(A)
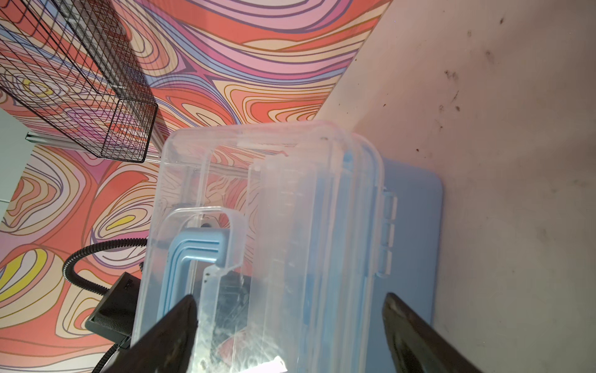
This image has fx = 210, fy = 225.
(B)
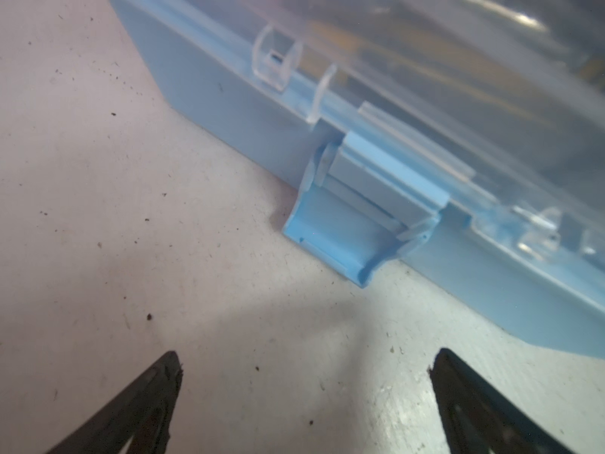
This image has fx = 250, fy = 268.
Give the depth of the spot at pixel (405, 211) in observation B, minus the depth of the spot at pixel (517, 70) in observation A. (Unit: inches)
-2.2 inches.
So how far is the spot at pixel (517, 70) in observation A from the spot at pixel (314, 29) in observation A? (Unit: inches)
Roughly 11.9 inches.
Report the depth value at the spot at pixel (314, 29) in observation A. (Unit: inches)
Roughly 13.9 inches.
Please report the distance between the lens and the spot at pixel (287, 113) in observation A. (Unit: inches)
Roughly 22.4 inches.
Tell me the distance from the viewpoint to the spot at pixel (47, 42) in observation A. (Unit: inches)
Roughly 16.0 inches.
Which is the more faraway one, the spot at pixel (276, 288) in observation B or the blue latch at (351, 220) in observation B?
The spot at pixel (276, 288) in observation B.
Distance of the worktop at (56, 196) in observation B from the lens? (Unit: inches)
Roughly 4.9 inches.
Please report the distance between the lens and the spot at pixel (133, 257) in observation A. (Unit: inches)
Roughly 31.6 inches.
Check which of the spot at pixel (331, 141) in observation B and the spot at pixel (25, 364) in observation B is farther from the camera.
The spot at pixel (25, 364) in observation B.
